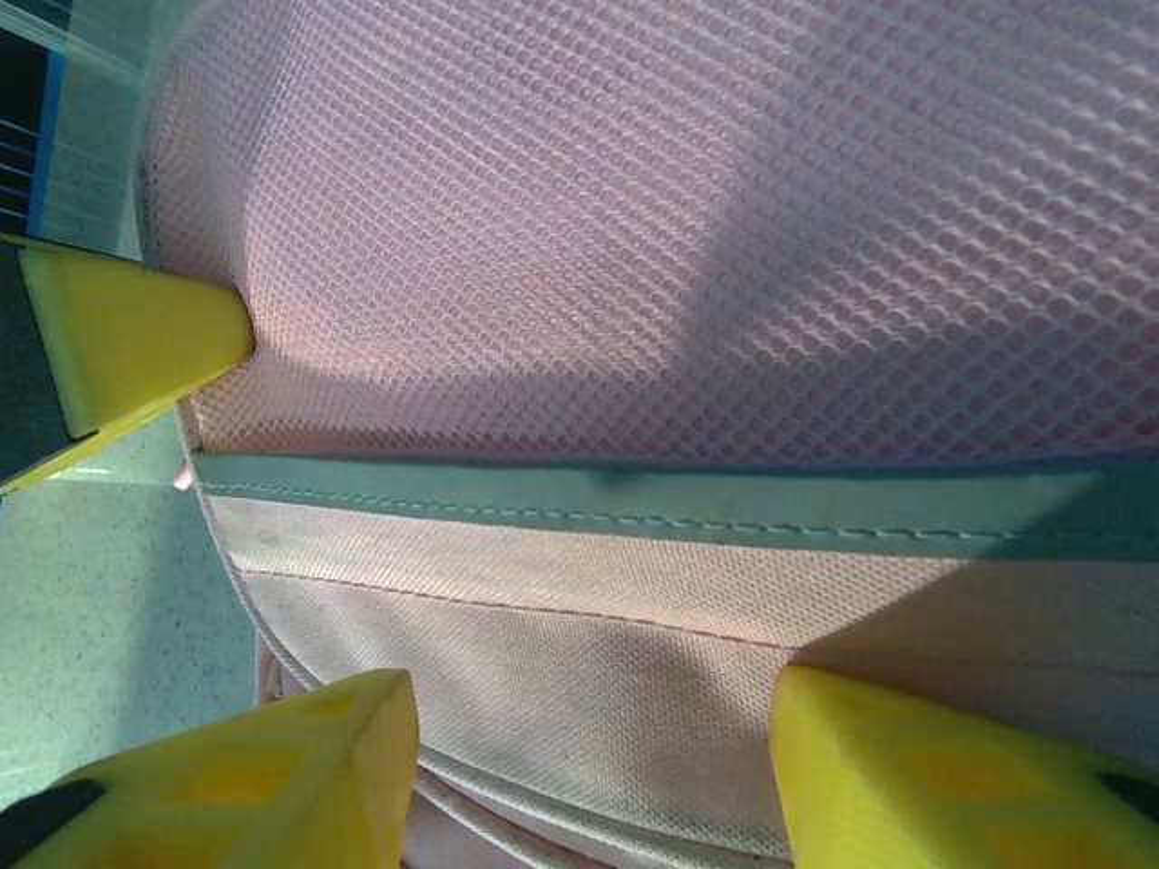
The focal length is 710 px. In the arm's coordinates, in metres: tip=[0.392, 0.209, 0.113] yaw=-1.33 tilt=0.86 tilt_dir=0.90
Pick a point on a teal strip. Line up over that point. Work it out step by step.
Teal strip: at (1092, 511)
Where the gripper would land: (644, 690)
Offset right in the image ~ 0.057 m
Offset up in the image ~ 0.022 m
Image right, in the arm's axes = (cos(yaw), sin(yaw)) = (cos(-1.33), sin(-1.33)) = (0.238, -0.971)
Image up, in the arm's axes = (-sin(yaw), cos(yaw)) = (0.971, 0.238)
Move = offset right * image right + offset up * image up = 0.057 * (0.238, -0.971) + 0.022 * (0.971, 0.238) = (0.035, -0.050) m
Target = tip + move = (0.392, 0.209) + (0.035, -0.050) = (0.427, 0.159) m
Distance to move = sqrt(0.035**2 + (-0.050)**2) = 0.061 m
Lined up before moving (within 0.02 m)? 0.061 >= 0.02, so no
